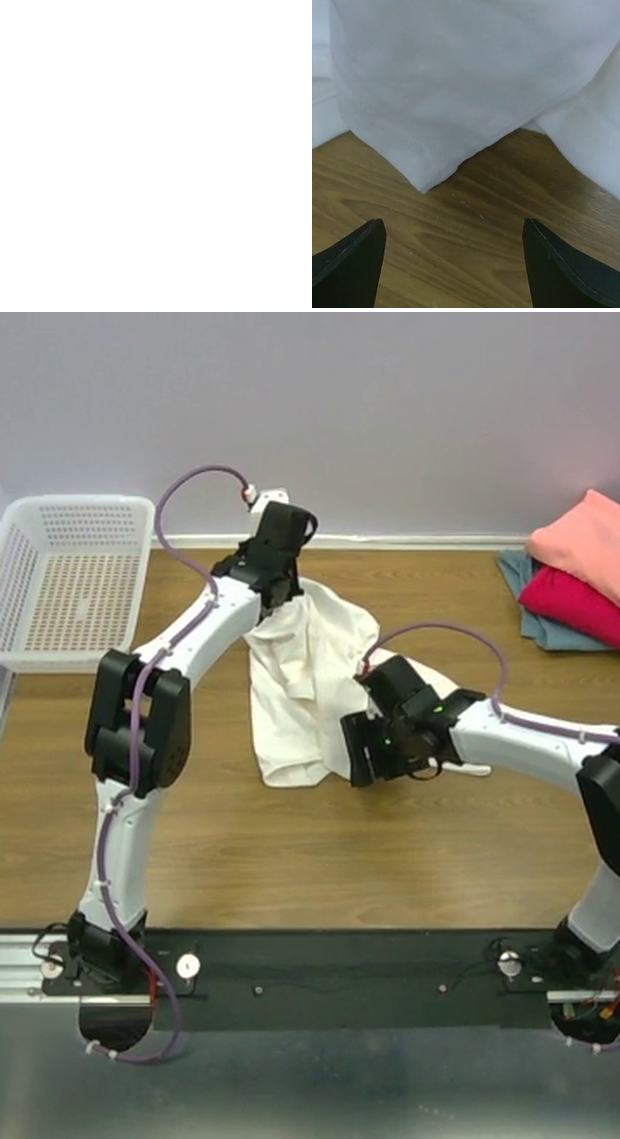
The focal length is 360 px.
* **the white t-shirt at (447, 80) fingertip range:** 0.062 m
